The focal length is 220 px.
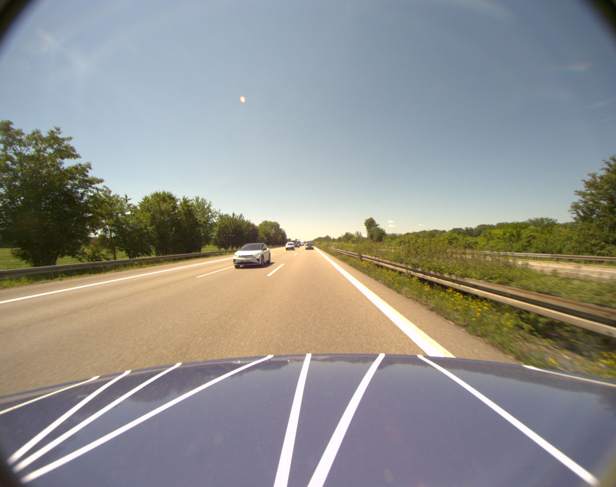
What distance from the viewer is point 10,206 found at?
13304 mm

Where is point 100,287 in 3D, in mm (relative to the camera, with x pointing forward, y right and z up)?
(9374, -9031, -1799)

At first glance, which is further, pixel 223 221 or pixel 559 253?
pixel 223 221

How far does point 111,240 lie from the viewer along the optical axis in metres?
21.9

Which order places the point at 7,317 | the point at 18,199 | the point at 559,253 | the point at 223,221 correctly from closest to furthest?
1. the point at 7,317
2. the point at 18,199
3. the point at 559,253
4. the point at 223,221

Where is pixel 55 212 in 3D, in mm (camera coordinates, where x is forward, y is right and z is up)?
(14636, -17201, 2280)

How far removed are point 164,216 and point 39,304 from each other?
21.9m

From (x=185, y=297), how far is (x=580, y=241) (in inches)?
1279

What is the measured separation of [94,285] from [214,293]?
7.03m

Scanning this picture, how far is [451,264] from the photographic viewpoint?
6340 mm

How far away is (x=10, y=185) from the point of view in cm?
1363

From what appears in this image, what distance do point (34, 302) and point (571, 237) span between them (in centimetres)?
3804

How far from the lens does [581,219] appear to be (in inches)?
824

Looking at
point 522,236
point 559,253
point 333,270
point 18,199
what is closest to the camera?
point 333,270

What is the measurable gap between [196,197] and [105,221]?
17145 mm

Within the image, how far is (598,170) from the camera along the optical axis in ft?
64.0

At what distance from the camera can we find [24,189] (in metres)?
13.6

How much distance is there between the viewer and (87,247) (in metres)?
18.9

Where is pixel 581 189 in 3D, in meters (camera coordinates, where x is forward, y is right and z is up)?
(20.70, 26.09, 5.43)

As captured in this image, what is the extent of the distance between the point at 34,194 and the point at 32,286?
809 cm

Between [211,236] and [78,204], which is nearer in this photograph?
[78,204]

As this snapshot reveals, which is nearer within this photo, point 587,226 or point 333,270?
point 333,270

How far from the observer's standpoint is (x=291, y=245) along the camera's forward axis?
47.4m
